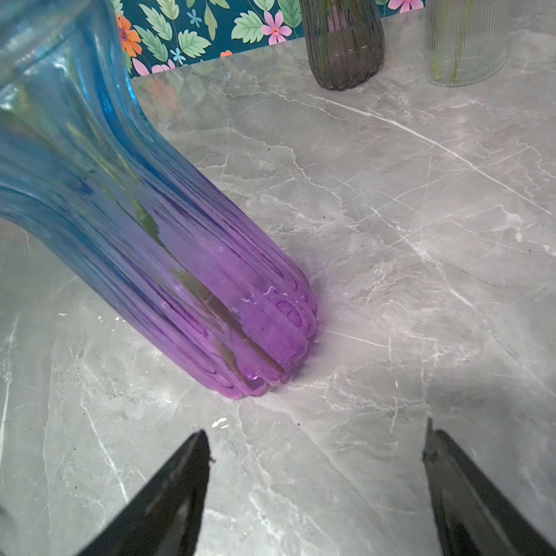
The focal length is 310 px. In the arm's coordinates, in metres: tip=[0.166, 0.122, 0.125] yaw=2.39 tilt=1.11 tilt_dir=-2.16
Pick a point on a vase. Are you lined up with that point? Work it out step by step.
Vase: at (342, 24)
Going straight down, the gripper lands at: (377, 474)
Offset right in the picture ≈ 0.024 m, after correcting for the viewing angle (in raw pixels, the point is left of the landing spot)
Offset up in the picture ≈ 0.415 m
Picture right, in the arm's axes = (cos(yaw), sin(yaw)) = (cos(2.39), sin(2.39)) = (-0.731, 0.683)
Picture up, in the arm's axes = (-sin(yaw), cos(yaw)) = (-0.683, -0.731)
Move = offset right × picture right + offset up × picture up = 0.024 × (-0.731, 0.683) + 0.415 × (-0.683, -0.731) = (-0.301, -0.287) m
Goal = tip + move = (0.166, 0.122) + (-0.301, -0.287) = (-0.135, -0.165) m
Distance to move = √((-0.301)² + (-0.287)²) = 0.416 m
Lined up (within 0.02 m)? 0.416 ≥ 0.02, so no
